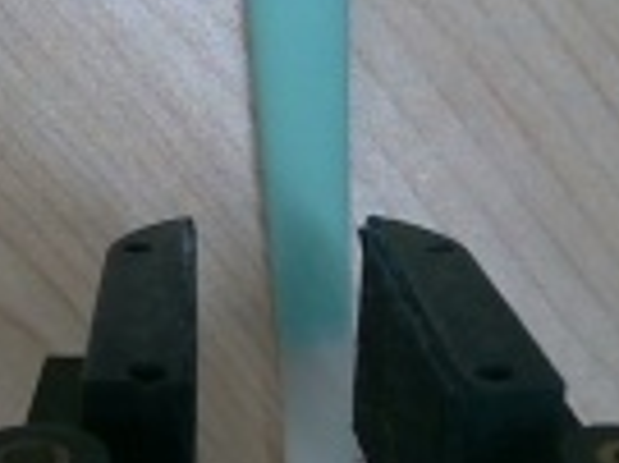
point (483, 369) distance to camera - 0.08 m
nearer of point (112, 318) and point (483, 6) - point (112, 318)
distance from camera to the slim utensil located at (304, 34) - 0.13 m
